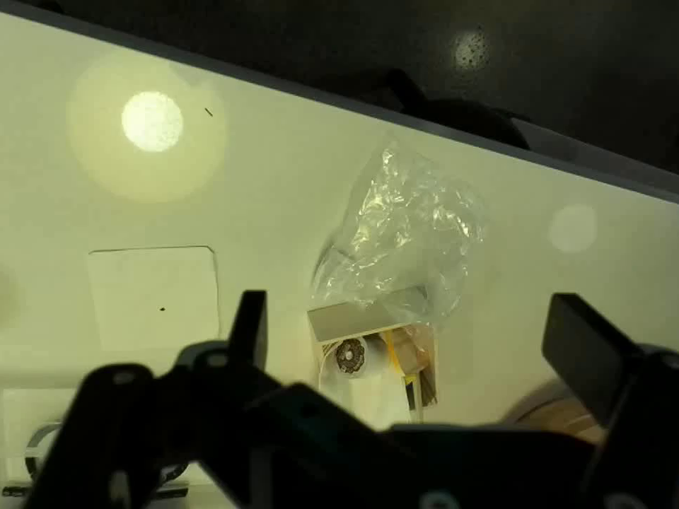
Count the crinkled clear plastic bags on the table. There is one crinkled clear plastic bag.
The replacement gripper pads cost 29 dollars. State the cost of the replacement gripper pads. The replacement gripper pads cost 29 dollars.
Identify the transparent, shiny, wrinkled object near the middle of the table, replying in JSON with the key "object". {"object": "plastic bag"}
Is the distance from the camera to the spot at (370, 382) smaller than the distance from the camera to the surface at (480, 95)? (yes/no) Yes.
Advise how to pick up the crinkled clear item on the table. Pinch a raised fold gently.
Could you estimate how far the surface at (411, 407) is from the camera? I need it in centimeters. I'd say 57.5 cm.
